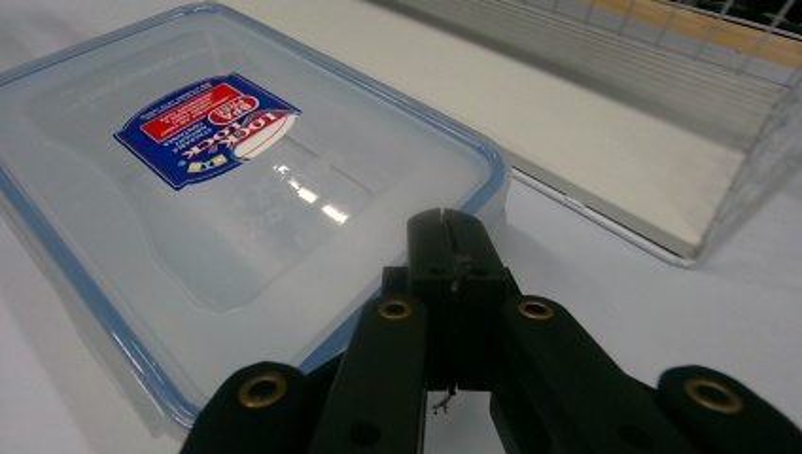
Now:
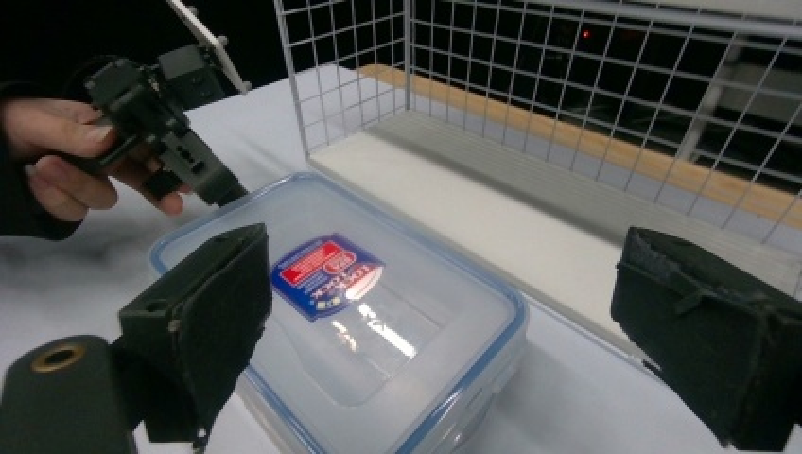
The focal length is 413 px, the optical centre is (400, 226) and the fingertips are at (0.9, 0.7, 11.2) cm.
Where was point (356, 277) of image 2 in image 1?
[254, 128]
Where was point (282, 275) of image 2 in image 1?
[144, 128]
